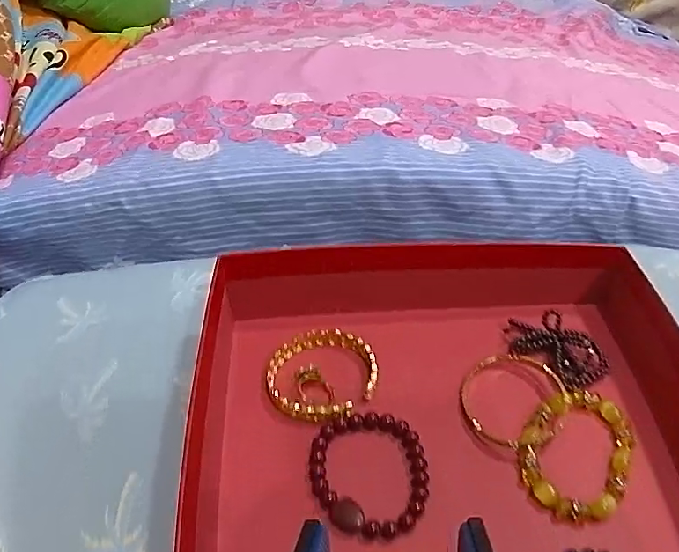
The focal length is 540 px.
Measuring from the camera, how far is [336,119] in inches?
18.41

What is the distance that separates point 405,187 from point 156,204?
0.616 ft

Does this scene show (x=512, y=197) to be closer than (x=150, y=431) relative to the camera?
No

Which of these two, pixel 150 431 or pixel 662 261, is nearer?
pixel 150 431

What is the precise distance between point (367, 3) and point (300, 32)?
0.699ft

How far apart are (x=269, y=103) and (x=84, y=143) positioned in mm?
177

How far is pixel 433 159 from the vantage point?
40.5 cm

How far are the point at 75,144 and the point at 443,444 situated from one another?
1.385ft

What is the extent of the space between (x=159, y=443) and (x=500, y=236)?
292 millimetres

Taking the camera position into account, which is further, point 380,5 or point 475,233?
point 380,5

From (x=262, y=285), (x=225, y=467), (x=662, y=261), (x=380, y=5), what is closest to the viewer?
(x=225, y=467)

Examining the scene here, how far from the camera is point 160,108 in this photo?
500 mm

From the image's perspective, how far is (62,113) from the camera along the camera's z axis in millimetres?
530

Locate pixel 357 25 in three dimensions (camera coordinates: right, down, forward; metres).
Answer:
(0.018, -0.377, 0.747)

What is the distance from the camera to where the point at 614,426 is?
249mm

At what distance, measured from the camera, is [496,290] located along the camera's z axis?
314 mm

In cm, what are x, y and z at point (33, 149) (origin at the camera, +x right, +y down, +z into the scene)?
(-30.1, -13.9, 46.7)

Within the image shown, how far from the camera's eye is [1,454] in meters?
0.251

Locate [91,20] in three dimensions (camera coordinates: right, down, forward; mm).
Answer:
(-371, -399, 689)

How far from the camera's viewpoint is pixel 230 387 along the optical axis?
11.01 inches

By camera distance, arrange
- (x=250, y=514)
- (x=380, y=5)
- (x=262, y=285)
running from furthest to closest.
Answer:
(x=380, y=5) > (x=262, y=285) > (x=250, y=514)

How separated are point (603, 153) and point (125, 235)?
1.328 ft

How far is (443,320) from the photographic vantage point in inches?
12.33
